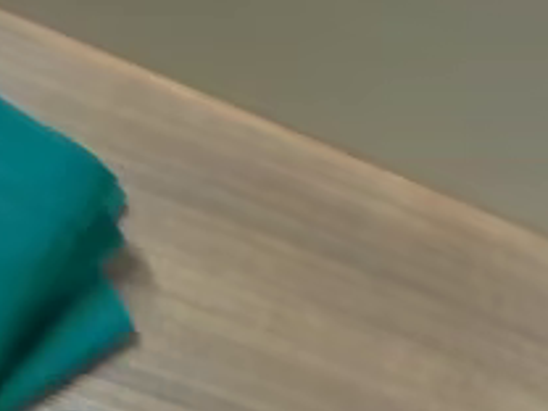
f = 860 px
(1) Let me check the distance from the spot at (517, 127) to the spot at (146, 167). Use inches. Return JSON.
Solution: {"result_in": 9.7}
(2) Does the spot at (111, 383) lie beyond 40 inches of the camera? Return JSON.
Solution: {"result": false}
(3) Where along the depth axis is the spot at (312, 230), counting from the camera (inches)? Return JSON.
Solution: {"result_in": 23.0}
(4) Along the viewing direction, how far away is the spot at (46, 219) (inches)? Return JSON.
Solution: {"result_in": 17.3}
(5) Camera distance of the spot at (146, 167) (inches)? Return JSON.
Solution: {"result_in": 22.8}
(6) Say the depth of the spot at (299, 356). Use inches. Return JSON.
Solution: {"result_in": 20.5}
